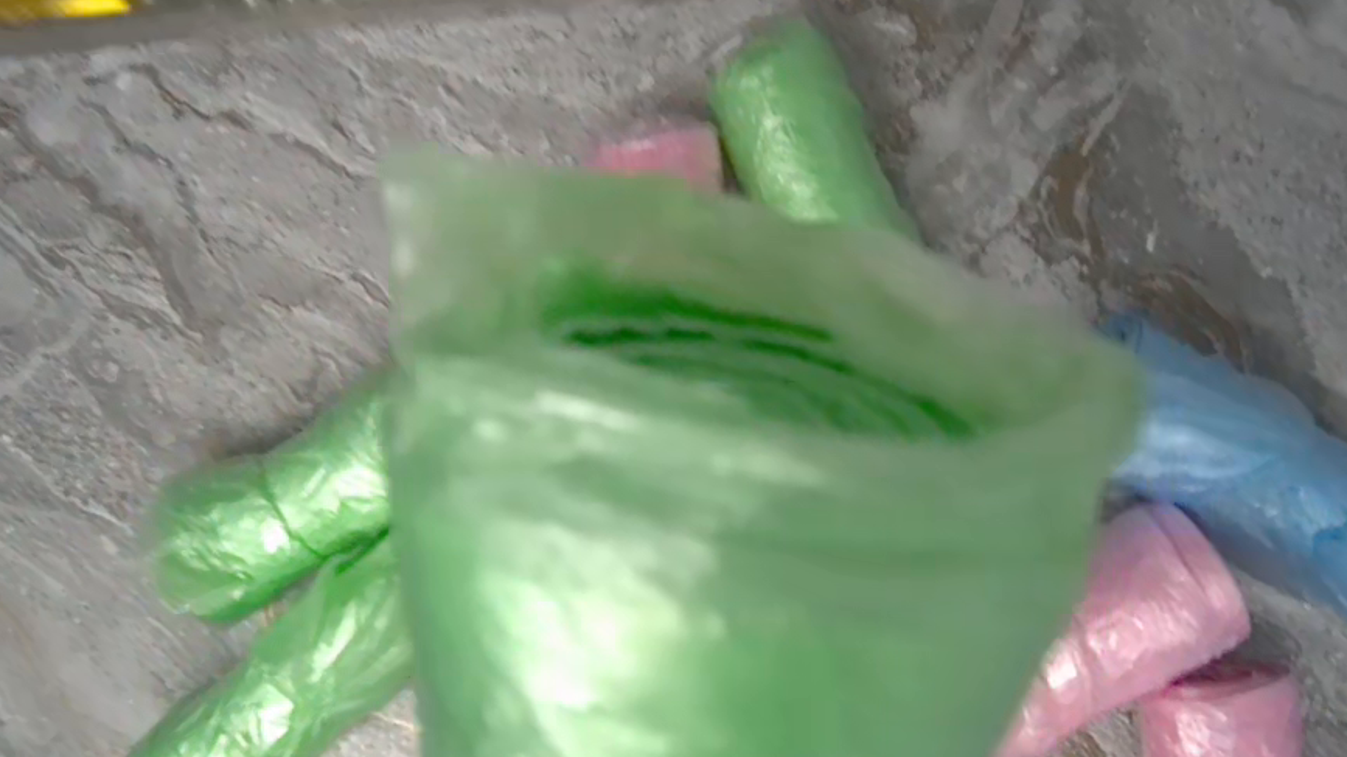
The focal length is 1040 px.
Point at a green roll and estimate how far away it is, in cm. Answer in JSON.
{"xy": [319, 673], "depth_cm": 28.4}
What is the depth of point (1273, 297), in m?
0.285
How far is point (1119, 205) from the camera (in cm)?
29.0
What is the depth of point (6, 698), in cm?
33.8
